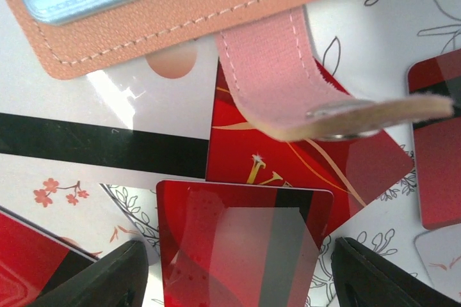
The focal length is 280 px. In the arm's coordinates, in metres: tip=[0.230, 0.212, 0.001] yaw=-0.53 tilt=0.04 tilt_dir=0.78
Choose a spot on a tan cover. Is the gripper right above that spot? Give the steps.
Tan cover: pixel (80, 47)
Going straight down, the gripper lands at: (242, 253)
Offset right in the picture: about -0.037 m
Offset up in the picture: about 0.067 m
Picture right, in the arm's axes = (cos(yaw), sin(yaw)) = (cos(-0.53), sin(-0.53)) = (0.863, -0.506)
Picture up, in the arm's axes = (-sin(yaw), cos(yaw)) = (0.506, 0.863)
Move = offset right * picture right + offset up * picture up = -0.037 * (0.863, -0.506) + 0.067 * (0.506, 0.863) = (0.002, 0.077) m
Goal = tip + move = (0.230, 0.212) + (0.002, 0.077) = (0.232, 0.289) m
Distance to move = sqrt(0.002^2 + 0.077^2) = 0.077 m
Lined up (within 0.02 m)? 0.077 >= 0.02, so no
